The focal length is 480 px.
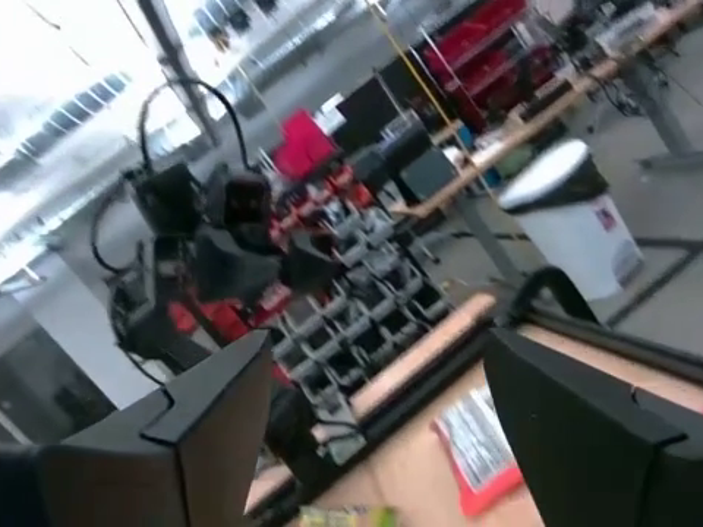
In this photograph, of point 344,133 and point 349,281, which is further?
point 344,133

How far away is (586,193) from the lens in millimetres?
2008

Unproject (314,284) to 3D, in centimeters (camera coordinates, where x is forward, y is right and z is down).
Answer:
(41.0, -3.3, 1.9)

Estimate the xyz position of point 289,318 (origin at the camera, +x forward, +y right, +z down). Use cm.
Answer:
(226.3, -30.2, 26.4)

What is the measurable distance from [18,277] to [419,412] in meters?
4.885

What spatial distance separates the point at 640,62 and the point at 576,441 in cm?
288.7

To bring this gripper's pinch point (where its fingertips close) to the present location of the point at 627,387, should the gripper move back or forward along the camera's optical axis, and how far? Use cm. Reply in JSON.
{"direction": "back", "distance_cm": 3.4}

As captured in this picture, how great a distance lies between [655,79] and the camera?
95.91 inches

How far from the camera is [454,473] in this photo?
49.0 cm

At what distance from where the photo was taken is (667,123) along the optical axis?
260.5 centimetres

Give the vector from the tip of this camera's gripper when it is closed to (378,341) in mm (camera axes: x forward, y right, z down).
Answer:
(2196, 122, 361)

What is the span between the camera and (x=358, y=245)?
224.6 cm

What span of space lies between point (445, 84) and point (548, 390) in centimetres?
481.6

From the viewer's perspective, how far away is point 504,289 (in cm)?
271.4

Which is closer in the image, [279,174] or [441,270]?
[279,174]

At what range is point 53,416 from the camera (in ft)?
14.442

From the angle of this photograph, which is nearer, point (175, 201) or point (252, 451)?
point (252, 451)

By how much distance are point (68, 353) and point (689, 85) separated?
5717 millimetres

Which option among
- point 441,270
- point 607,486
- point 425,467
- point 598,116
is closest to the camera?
point 607,486

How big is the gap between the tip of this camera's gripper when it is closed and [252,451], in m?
0.036

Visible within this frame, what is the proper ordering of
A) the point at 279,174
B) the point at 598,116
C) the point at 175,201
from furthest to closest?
the point at 598,116
the point at 279,174
the point at 175,201

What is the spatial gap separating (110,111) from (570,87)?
11.198 ft

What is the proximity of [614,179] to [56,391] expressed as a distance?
5064 mm

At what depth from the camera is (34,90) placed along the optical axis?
10.938 feet

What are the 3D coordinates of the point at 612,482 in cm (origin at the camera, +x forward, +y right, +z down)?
(6.6, 3.6, 3.0)

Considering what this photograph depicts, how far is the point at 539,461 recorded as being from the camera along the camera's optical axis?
0.276 ft

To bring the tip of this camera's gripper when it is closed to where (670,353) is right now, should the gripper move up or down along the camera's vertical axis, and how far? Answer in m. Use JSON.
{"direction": "down", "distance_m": 0.065}
